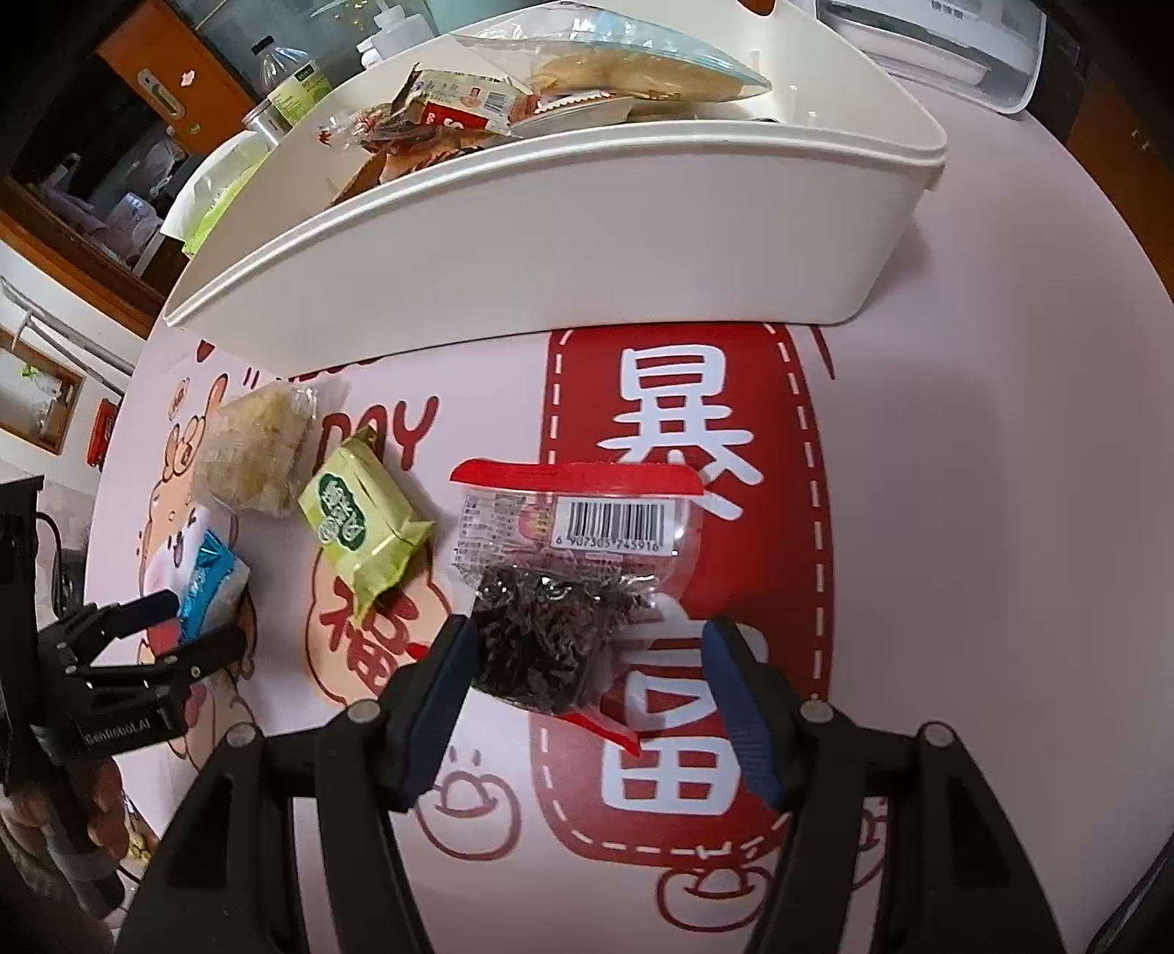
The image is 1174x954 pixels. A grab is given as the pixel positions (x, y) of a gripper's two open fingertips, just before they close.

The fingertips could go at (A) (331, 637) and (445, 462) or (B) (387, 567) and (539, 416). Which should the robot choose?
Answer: A

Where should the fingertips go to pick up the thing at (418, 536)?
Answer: [[323, 567], [415, 462]]

